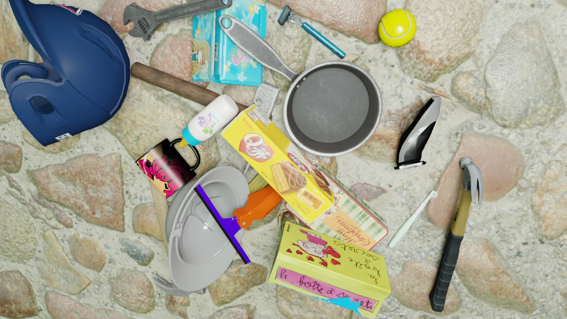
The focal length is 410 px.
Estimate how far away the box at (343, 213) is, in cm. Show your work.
Edges: (319, 170), (388, 230)
Actual size ≈ 19.2 cm
Size in pixels = √((388 − 319)² + (230 − 170)²) = 91 px
Distance = focal length × actual size ÷ size in pixels = 410 × 19.2 ÷ 91 = 86.5 cm
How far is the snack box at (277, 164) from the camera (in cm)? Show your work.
Edges: (236, 116), (327, 210)
Actual size ≈ 24.3 cm
Size in pixels = √((327 − 236)² + (210 − 116)²) = 131 px
Distance = focal length × actual size ÷ size in pixels = 410 × 24.3 ÷ 131 = 76.1 cm
